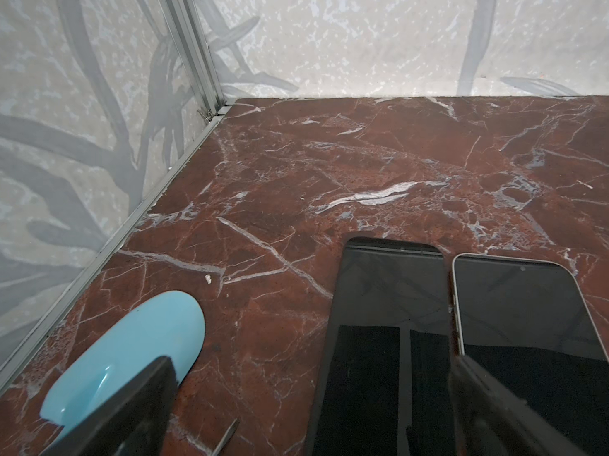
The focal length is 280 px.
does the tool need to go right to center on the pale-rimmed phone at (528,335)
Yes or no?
Yes
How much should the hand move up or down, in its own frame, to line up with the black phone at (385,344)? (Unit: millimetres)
down by 49
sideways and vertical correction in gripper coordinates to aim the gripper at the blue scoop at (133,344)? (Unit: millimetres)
left by 113, then down by 60
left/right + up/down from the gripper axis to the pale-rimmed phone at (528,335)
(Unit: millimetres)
right by 123, then down by 41
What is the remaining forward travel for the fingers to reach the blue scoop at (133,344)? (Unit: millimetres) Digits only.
59
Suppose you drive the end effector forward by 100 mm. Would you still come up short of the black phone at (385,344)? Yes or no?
No
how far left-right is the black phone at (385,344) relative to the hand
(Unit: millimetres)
right by 43
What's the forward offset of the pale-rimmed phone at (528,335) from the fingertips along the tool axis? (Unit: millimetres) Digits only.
49
